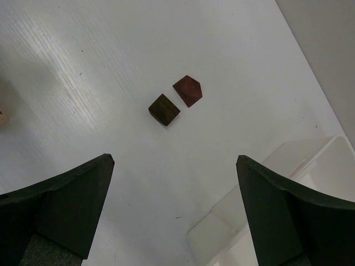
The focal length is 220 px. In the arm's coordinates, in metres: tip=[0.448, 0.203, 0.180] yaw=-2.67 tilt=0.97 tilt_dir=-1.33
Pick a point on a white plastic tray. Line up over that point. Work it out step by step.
White plastic tray: at (332, 161)
Going straight down, the gripper lands at: (141, 152)
Offset right in the image ≈ 0.298 m
Offset up in the image ≈ -0.015 m
Image right, in the arm's axes = (cos(yaw), sin(yaw)) = (cos(-2.67), sin(-2.67)) = (-0.891, -0.454)
Image up, in the arm's axes = (-sin(yaw), cos(yaw)) = (0.454, -0.891)
Move = offset right × image right + offset up × image up = 0.298 × (-0.891, -0.454) + (-0.015) × (0.454, -0.891) = (-0.272, -0.122) m
New position = tip + move = (0.448, 0.203) + (-0.272, -0.122) = (0.176, 0.081) m
Length of the move = √((-0.272)² + (-0.122)²) = 0.298 m
Lined up before the move (within 0.02 m)? 0.298 ≥ 0.02, so no
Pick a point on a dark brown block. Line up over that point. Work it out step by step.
Dark brown block: at (164, 110)
Going straight down, the gripper lands at: (141, 152)
Offset right in the image ≈ 0.027 m
Offset up in the image ≈ 0.058 m
Image right, in the arm's axes = (cos(yaw), sin(yaw)) = (cos(-2.67), sin(-2.67)) = (-0.891, -0.454)
Image up, in the arm's axes = (-sin(yaw), cos(yaw)) = (0.454, -0.891)
Move = offset right × image right + offset up × image up = 0.027 × (-0.891, -0.454) + 0.058 × (0.454, -0.891) = (0.002, -0.064) m
New position = tip + move = (0.448, 0.203) + (0.002, -0.064) = (0.450, 0.139) m
Length of the move = √(0.002² + (-0.064)²) = 0.064 m
Lined up before the move (within 0.02 m)? 0.064 ≥ 0.02, so no
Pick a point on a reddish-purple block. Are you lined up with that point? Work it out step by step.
Reddish-purple block: at (187, 90)
Going straight down, the gripper lands at: (141, 152)
Offset right in the image ≈ 0.062 m
Offset up in the image ≈ 0.089 m
Image right, in the arm's axes = (cos(yaw), sin(yaw)) = (cos(-2.67), sin(-2.67)) = (-0.891, -0.454)
Image up, in the arm's axes = (-sin(yaw), cos(yaw)) = (0.454, -0.891)
Move = offset right × image right + offset up × image up = 0.062 × (-0.891, -0.454) + 0.089 × (0.454, -0.891) = (-0.015, -0.107) m
New position = tip + move = (0.448, 0.203) + (-0.015, -0.107) = (0.433, 0.096) m
Length of the move = √((-0.015)² + (-0.107)²) = 0.108 m
Lined up (within 0.02 m)? 0.108 ≥ 0.02, so no
